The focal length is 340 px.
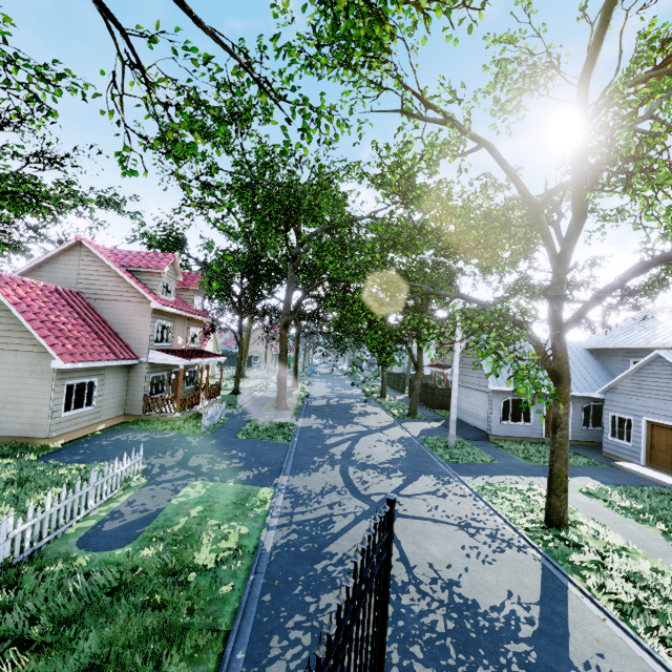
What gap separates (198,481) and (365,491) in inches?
220

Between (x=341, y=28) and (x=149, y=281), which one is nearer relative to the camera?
(x=341, y=28)

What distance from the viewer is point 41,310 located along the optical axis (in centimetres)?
1390

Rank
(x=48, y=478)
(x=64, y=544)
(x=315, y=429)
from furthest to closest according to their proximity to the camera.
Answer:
1. (x=315, y=429)
2. (x=48, y=478)
3. (x=64, y=544)

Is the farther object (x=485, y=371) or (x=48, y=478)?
(x=485, y=371)

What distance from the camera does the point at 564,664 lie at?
539 cm

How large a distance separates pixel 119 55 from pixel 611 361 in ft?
88.5

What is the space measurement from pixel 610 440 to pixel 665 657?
14822 mm

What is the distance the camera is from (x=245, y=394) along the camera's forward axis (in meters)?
26.3

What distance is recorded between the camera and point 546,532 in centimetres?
952

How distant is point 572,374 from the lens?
20.9 metres

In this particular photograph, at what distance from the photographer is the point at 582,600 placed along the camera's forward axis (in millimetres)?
6961

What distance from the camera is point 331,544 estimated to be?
27.0 feet

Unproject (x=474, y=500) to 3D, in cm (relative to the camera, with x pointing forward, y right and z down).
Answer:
(1157, 475, 566)

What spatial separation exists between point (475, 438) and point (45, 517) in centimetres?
1941

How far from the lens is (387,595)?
4.11m

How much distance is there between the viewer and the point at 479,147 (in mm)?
8531

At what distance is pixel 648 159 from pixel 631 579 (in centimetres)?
885

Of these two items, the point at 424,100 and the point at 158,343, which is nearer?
the point at 424,100

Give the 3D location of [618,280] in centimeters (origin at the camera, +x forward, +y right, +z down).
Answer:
(823, 693, -135)

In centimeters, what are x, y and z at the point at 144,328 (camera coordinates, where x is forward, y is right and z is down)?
(1805, -1029, -42)

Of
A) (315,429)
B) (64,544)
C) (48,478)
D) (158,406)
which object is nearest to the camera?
(64,544)

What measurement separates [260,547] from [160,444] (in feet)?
28.6
